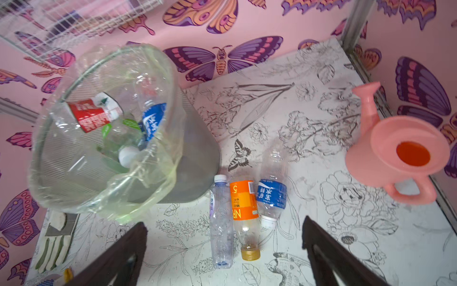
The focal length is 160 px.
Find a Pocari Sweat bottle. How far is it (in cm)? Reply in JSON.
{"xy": [272, 190], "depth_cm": 34.1}
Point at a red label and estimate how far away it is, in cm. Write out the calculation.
Position in the image: (91, 115)
Opposite edges: (82, 100), (97, 127)
Size in the image = sqrt((97 - 82)^2 + (127 - 100)^2) = 31 px
Physical size ≈ 5.5 cm
Depth = focal length * physical size / size in the image = 160 * 5.5 / 31 = 28.4 cm
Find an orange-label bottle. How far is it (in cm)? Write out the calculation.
Position in the image: (243, 201)
Opposite edges: (231, 202), (256, 198)
Size in the image = sqrt((256 - 231)^2 + (202 - 198)^2) = 25 px
Physical size ≈ 5.4 cm
Depth = focal length * physical size / size in the image = 160 * 5.4 / 25 = 34.6 cm
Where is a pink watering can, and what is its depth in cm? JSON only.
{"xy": [400, 150], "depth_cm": 26.2}
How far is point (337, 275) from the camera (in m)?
0.07
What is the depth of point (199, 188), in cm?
39.7
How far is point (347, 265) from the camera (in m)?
0.06
